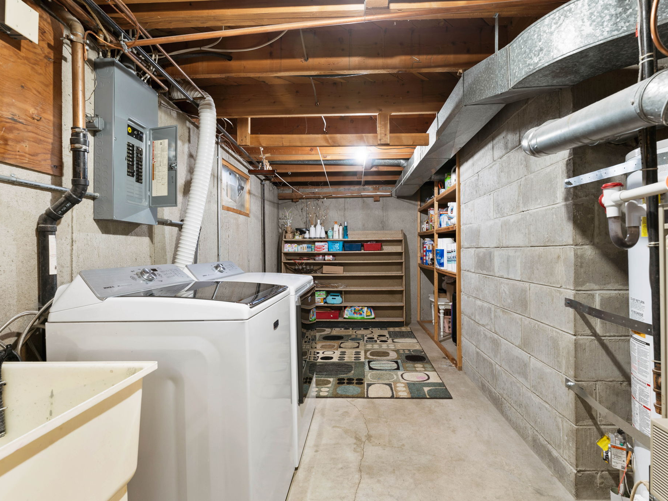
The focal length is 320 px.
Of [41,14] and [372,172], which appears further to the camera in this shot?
[372,172]

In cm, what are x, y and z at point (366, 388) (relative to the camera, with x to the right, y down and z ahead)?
(28, 118, 275)

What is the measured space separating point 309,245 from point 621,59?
13.9ft

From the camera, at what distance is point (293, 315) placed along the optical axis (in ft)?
5.79

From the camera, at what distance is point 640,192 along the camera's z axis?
0.99m

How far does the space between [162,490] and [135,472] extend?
13 centimetres

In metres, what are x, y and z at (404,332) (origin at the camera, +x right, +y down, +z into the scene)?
(1.01, 1.15, 4.54)

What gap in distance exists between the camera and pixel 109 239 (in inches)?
67.2

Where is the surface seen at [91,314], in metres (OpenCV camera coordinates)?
(-0.89, 0.23, 1.24)

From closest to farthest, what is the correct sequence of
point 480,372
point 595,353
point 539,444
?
point 595,353
point 539,444
point 480,372

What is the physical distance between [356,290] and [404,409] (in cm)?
262

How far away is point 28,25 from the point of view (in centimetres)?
126

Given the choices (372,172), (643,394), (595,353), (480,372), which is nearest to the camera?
(643,394)

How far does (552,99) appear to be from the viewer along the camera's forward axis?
5.39 feet

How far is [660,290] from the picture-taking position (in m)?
1.01

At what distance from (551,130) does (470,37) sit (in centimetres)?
95

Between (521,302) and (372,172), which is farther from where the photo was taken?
(372,172)

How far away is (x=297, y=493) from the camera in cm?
164

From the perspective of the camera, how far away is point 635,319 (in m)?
1.29

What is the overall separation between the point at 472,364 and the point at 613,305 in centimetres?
151

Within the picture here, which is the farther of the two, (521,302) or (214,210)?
(214,210)

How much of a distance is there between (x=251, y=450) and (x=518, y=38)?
6.60ft

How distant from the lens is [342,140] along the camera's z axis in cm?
292
